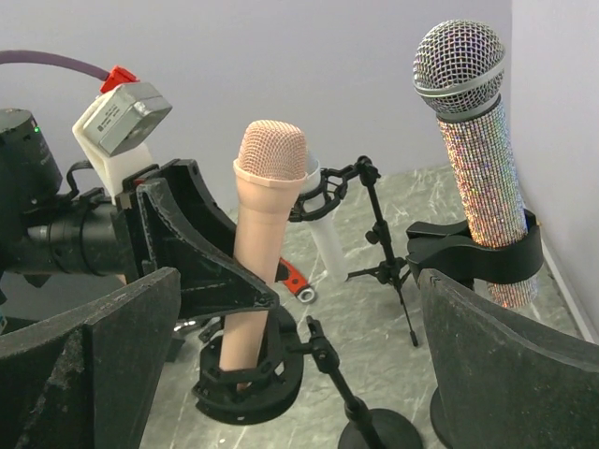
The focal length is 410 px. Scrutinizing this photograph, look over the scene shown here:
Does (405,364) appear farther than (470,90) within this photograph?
Yes

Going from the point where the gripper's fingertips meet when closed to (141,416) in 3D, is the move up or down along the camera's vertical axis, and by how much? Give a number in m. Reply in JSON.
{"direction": "down", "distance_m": 0.037}

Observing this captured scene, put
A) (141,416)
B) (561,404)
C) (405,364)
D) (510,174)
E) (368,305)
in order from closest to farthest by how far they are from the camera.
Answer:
(561,404) < (141,416) < (510,174) < (405,364) < (368,305)

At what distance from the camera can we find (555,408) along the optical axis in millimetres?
62

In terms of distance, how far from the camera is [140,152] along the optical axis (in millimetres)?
282

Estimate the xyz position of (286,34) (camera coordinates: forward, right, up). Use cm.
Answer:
(75.7, -2.3, 35.6)

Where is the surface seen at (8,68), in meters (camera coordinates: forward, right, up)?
(0.864, -0.611, 0.328)

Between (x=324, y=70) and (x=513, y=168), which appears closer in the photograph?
(x=513, y=168)

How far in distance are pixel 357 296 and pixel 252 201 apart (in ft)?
1.583

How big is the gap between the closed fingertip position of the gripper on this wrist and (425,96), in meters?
0.148

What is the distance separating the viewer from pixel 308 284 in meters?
0.761

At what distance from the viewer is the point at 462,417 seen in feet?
0.337

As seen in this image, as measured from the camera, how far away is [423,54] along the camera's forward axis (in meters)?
0.228

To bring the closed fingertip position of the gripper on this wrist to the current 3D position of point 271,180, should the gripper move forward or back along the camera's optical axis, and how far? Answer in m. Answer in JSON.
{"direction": "forward", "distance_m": 0.109}

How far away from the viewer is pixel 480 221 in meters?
0.283

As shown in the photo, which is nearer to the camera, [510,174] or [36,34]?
[510,174]

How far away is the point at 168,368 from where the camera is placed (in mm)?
731

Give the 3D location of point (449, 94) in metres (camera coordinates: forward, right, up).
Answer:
(0.221, 0.083, 0.072)

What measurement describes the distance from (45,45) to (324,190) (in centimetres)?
70.1

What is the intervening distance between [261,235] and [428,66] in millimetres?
149

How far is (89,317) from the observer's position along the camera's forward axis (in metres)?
0.096

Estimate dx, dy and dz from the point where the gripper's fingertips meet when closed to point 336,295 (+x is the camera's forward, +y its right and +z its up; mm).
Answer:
(581, 68, -109)

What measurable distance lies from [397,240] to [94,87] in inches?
27.98

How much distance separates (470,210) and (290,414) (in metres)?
0.445

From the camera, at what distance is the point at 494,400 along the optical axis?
84 millimetres

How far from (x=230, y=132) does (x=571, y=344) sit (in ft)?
2.902

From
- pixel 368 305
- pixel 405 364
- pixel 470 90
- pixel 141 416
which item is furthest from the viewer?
pixel 368 305
